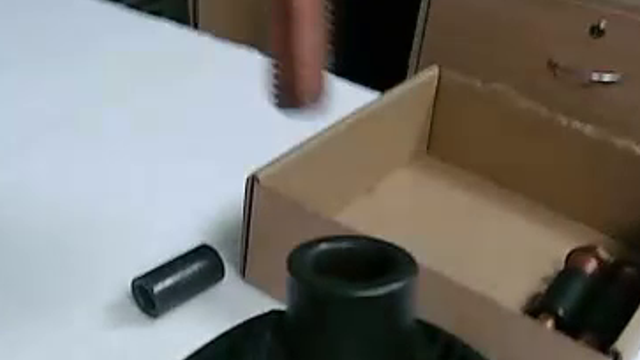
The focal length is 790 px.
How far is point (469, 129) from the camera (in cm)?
42.1
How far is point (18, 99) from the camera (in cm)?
42.9
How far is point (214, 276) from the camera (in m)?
0.317
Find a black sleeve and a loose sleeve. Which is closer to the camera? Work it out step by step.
Black sleeve: pixel (351, 323), depth ≈ 12.0 cm
Loose sleeve: pixel (177, 279), depth ≈ 30.4 cm
Depths: 12.0 < 30.4
Closer: black sleeve
